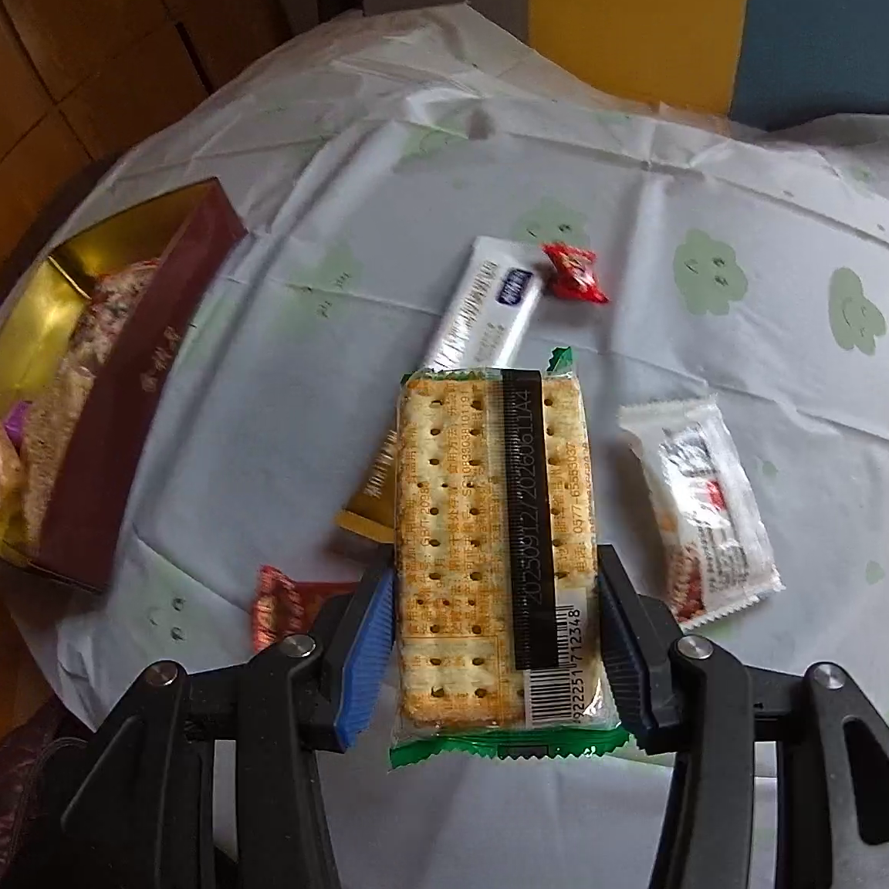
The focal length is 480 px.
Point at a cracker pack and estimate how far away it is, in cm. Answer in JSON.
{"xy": [498, 616], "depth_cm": 9.7}
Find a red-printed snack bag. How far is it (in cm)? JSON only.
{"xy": [575, 281], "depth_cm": 22.1}
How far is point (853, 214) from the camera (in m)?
0.25
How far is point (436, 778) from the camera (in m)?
0.14
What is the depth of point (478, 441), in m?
0.11
